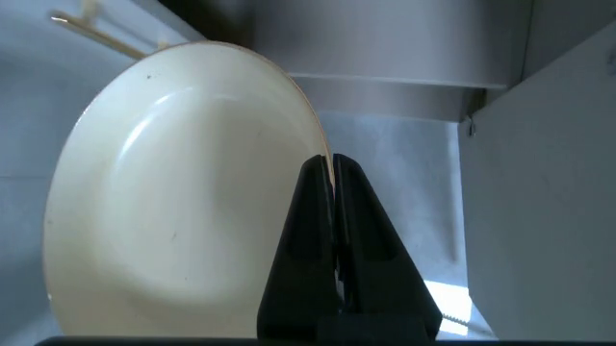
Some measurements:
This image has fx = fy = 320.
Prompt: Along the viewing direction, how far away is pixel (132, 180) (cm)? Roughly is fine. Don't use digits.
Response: Seventeen centimetres

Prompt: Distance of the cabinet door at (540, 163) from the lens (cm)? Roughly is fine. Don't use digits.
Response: Thirty-one centimetres

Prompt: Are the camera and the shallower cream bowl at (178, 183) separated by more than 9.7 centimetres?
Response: Yes

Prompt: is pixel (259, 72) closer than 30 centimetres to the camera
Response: Yes

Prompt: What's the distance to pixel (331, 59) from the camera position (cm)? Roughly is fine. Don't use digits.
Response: Forty-nine centimetres

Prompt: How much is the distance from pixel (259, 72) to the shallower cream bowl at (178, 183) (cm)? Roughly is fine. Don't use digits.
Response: Seven centimetres

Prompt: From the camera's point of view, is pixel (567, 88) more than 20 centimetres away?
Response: Yes

